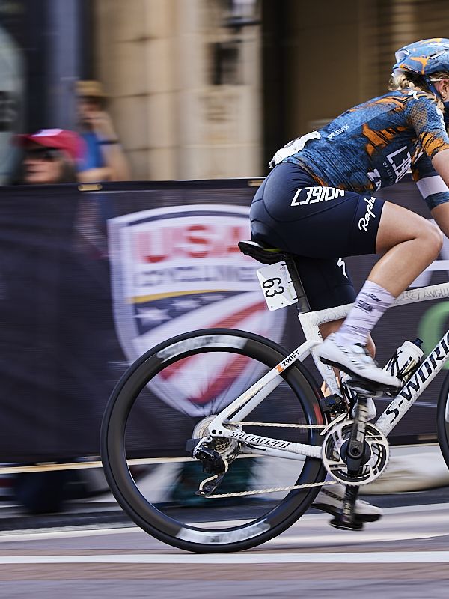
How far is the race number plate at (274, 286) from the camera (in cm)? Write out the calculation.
Opposite edges: (269, 265), (284, 308)
True size ≈ 17.2 cm
Size in pixels = √((284 − 269)² + (308 − 265)²) = 46 px
Focal length ≈ 2450 px
Depth = focal length × true size ÷ size in pixels = 2450 × 17.2 ÷ 46 = 916.1 cm
